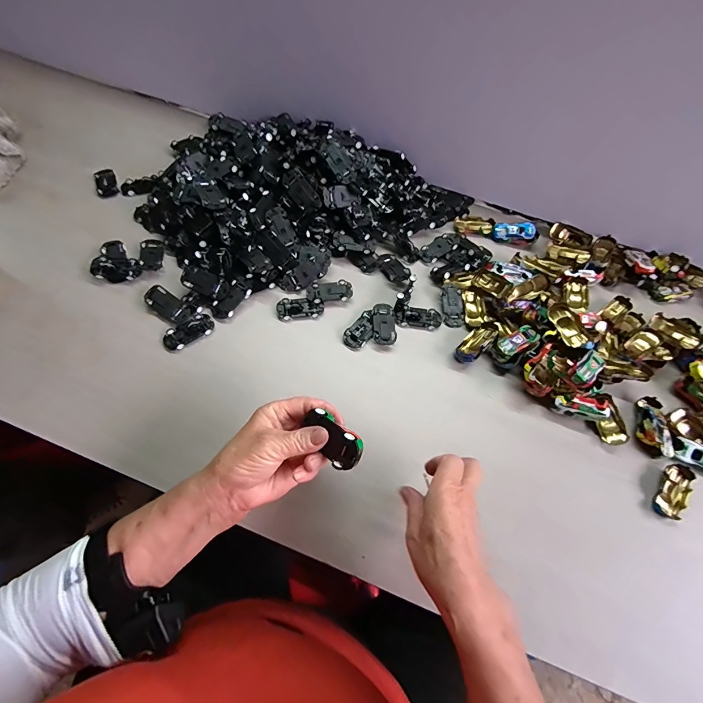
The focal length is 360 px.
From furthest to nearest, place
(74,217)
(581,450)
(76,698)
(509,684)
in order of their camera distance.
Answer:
(74,217) > (581,450) > (509,684) > (76,698)

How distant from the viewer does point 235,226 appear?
46.9 centimetres

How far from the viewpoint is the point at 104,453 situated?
1.291ft

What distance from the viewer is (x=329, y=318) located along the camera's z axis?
1.640ft

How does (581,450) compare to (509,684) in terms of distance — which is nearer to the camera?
(509,684)

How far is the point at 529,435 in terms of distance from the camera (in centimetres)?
44.6

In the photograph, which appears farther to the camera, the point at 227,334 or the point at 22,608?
the point at 227,334

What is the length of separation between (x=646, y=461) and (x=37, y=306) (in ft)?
2.628

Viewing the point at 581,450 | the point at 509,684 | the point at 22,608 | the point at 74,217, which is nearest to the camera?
the point at 509,684

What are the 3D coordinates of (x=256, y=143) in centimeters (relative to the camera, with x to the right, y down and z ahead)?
(-13.8, -30.4, 52.1)

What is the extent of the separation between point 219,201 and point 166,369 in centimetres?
23.0

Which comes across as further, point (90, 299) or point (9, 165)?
point (9, 165)

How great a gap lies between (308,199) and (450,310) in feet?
0.822

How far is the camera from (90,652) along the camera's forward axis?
276mm

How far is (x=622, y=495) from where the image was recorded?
414mm

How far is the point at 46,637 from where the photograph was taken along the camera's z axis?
0.913 feet

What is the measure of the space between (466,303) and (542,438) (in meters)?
0.207

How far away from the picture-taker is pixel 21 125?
2.013 ft

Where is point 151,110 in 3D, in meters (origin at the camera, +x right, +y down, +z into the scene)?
(-0.362, -0.437, 0.649)

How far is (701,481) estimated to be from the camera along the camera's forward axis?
43.3 centimetres

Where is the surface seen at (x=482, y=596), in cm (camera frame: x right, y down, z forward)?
(9.6, 17.9, 26.2)

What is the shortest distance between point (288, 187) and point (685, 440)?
0.602 meters

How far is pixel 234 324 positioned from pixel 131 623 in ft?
1.057
